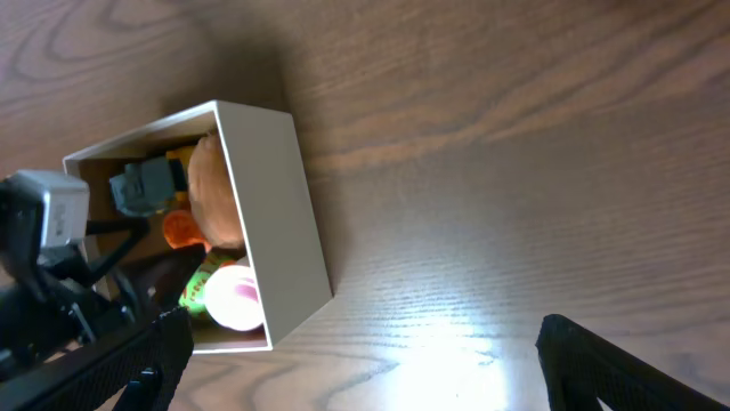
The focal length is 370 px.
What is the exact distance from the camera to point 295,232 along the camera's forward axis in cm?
32.7

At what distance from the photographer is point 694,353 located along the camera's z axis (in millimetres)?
263

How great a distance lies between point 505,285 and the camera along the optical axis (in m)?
0.306

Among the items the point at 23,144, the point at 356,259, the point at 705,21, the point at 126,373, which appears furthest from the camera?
the point at 23,144

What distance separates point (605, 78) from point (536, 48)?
53mm

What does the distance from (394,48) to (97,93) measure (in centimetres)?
38.2

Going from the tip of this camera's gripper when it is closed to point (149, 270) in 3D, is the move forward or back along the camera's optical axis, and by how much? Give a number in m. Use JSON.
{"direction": "forward", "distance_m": 0.168}

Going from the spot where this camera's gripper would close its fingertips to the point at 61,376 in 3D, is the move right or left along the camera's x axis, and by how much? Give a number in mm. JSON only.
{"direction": "left", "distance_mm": 52}

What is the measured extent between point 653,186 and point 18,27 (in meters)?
0.741

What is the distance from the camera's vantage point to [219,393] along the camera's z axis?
1.444 ft

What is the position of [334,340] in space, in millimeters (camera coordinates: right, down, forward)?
(-27, 138, 373)

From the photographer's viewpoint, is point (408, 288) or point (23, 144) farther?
point (23, 144)

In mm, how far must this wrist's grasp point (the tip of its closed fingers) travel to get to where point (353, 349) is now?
293

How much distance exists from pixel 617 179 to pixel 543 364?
0.231 m

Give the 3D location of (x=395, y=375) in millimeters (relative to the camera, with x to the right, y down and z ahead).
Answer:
(32, 163, 352)

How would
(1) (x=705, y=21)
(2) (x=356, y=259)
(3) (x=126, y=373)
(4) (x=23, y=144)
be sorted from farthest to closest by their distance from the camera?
(4) (x=23, y=144), (2) (x=356, y=259), (1) (x=705, y=21), (3) (x=126, y=373)

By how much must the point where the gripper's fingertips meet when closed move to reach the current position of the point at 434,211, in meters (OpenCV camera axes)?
(0.063, -0.028, 0.226)

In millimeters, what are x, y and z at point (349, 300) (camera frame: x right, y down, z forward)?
(-12, 95, 361)

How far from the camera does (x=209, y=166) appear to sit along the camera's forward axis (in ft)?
0.969

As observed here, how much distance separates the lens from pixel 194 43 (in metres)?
0.393

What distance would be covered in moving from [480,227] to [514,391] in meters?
0.143

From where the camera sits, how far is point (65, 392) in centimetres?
6.1

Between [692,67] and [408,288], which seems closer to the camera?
[692,67]

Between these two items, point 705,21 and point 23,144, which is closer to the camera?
point 705,21

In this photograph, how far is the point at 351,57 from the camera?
332 millimetres

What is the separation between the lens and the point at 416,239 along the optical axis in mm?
329

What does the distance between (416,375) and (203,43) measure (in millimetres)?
397
